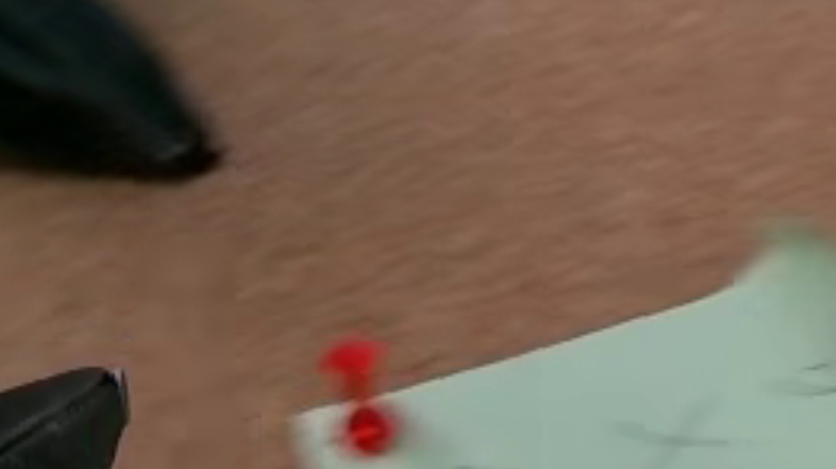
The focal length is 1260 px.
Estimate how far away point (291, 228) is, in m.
0.192
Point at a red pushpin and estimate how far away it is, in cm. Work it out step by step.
Location: (352, 362)
Opposite edges: (348, 339), (372, 455)
Apparent size = √((372 − 348)² + (455 − 339)²) = 118 px
Physical size ≈ 1.5 cm
Distance = focal length × physical size / apparent size = 1260 × 1.5 / 118 = 16.0 cm
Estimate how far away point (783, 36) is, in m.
0.221
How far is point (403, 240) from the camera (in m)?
0.188
